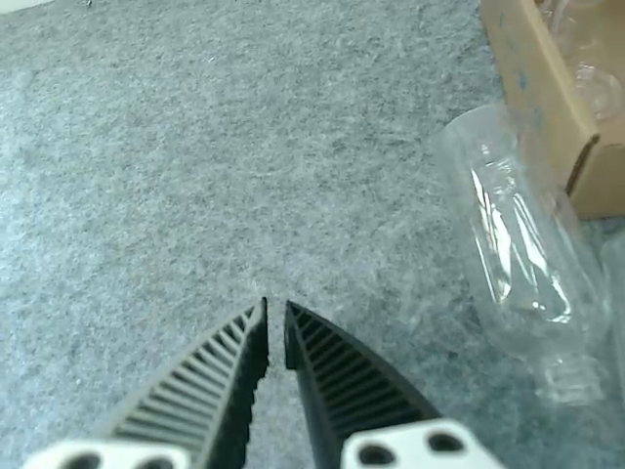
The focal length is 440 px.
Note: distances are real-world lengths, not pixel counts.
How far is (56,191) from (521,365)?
0.277 m

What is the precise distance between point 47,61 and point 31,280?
8.62 inches

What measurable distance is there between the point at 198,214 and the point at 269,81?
0.342 feet

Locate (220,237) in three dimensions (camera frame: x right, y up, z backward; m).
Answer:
(-0.048, -0.001, -0.230)

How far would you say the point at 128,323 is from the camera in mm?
216

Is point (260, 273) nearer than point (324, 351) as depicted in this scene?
No

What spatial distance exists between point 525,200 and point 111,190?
0.226 meters

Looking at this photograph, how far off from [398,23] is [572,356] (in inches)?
8.81

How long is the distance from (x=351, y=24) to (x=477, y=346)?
0.225 metres

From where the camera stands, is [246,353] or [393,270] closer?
[246,353]

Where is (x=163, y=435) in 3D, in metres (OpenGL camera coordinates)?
(-0.026, -0.035, -0.078)

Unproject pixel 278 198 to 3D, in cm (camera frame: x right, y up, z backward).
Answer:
(-1.8, 2.0, -23.4)

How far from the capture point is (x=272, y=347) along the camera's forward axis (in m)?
0.186

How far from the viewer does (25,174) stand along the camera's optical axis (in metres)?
0.296

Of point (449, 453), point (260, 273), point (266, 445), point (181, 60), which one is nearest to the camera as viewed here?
point (449, 453)

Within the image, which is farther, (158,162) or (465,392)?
(158,162)

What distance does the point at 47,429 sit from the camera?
0.647ft

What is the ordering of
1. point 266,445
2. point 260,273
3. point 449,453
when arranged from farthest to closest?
point 260,273 > point 266,445 > point 449,453

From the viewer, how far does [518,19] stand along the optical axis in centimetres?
19.7

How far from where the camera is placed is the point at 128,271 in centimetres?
23.2

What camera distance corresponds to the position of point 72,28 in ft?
1.262

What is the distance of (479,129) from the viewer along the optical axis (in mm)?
176

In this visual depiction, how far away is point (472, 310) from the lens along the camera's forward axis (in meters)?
0.180
